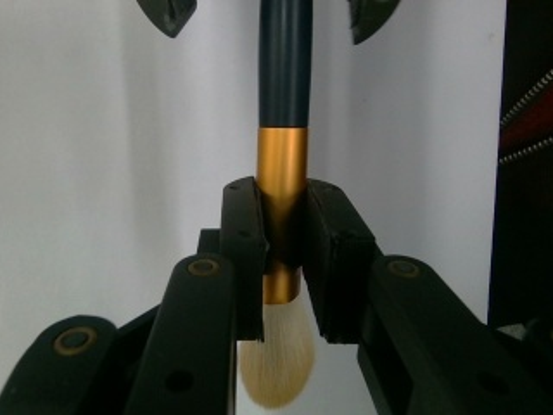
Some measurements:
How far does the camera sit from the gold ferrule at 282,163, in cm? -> 8 cm.
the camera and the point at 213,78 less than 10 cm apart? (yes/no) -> No.
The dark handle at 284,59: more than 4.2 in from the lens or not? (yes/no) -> No.
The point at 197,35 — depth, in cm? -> 17 cm.
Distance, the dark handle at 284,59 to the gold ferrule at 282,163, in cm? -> 2 cm.
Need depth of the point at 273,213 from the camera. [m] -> 0.09 m.
